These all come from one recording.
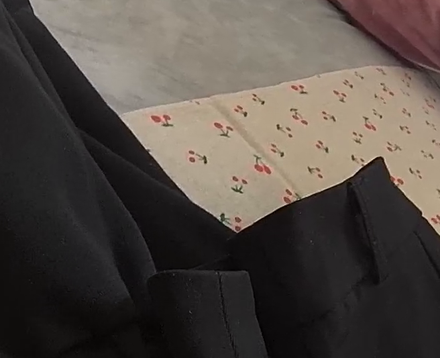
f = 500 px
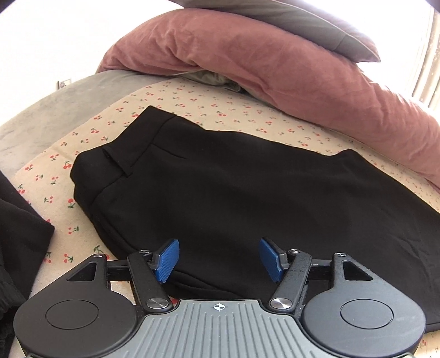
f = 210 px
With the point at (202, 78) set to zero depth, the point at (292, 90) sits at -10.2 cm.
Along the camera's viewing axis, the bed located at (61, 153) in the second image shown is 23.1 cm out.
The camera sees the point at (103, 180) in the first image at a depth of 18.4 cm.
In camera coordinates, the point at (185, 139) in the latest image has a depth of 24.2 cm.
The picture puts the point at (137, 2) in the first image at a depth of 40.6 cm.
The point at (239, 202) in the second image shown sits 20.4 cm from the camera.
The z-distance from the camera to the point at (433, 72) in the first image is 58.3 cm.
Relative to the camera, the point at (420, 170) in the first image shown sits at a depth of 39.7 cm.
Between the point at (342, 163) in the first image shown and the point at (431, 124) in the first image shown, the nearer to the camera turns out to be the point at (342, 163) in the first image shown.
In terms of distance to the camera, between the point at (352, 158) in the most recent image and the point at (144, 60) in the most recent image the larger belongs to the point at (144, 60) in the most recent image.
